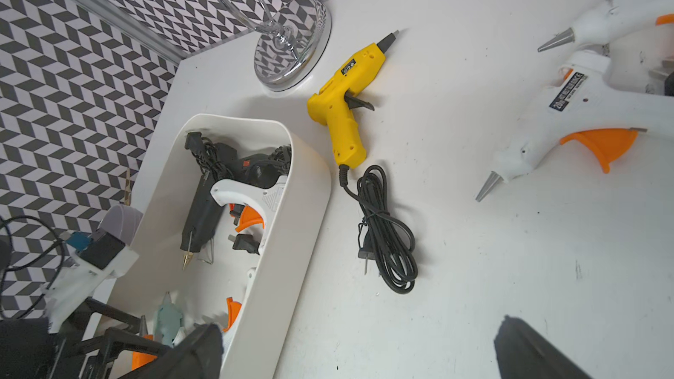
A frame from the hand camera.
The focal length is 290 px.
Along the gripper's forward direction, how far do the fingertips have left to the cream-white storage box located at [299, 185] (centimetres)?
16.8 centimetres along the approach axis.
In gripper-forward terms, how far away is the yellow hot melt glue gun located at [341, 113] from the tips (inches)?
9.4 inches from the fingertips.
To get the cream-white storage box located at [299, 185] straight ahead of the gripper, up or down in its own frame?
Shift down.
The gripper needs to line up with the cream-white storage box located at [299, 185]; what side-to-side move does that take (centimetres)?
Around 3.5 centimetres left.
